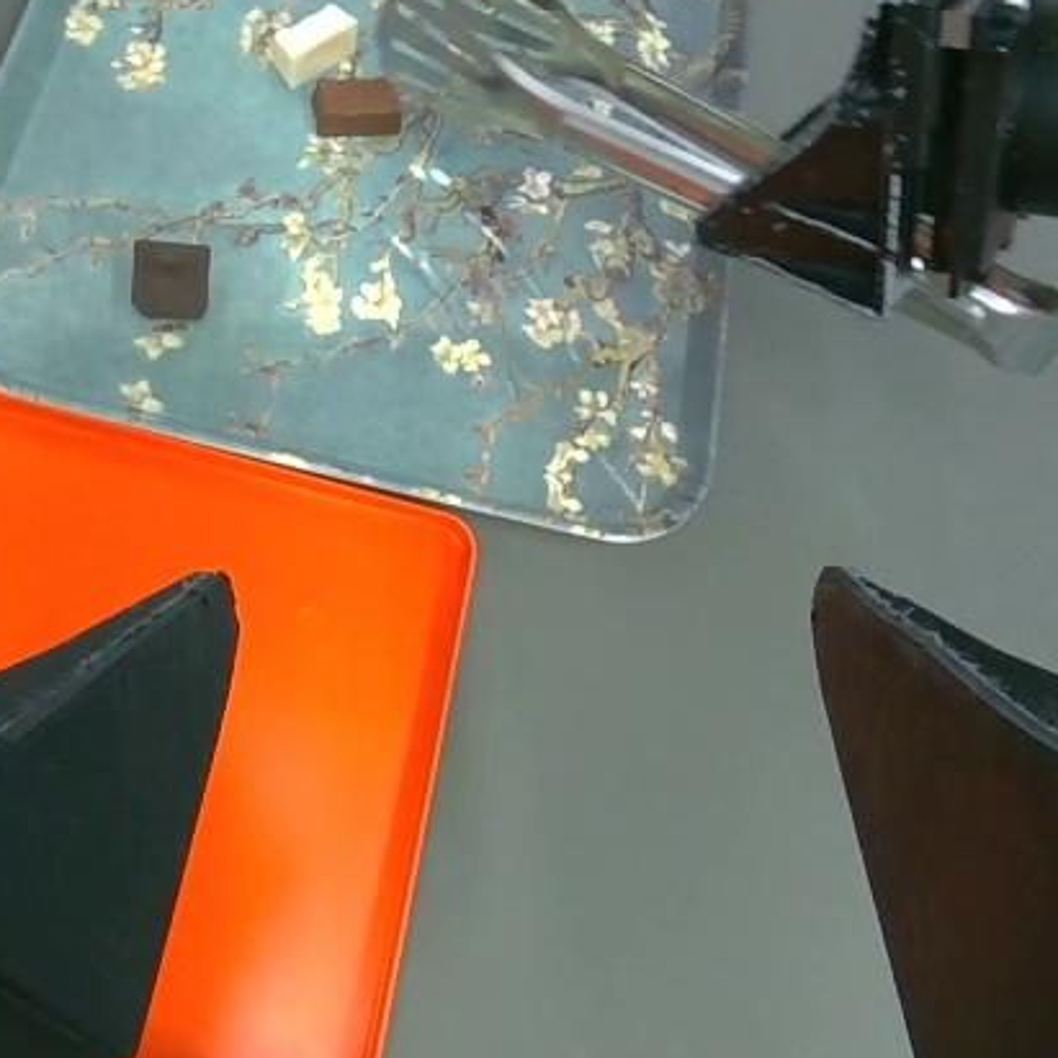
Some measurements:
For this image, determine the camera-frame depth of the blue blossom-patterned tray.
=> 415 millimeters
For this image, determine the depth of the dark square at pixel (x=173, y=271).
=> 369 millimeters
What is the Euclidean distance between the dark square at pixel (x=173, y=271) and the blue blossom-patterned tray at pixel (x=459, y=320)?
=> 113 millimeters
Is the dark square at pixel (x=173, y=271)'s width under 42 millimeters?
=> Yes
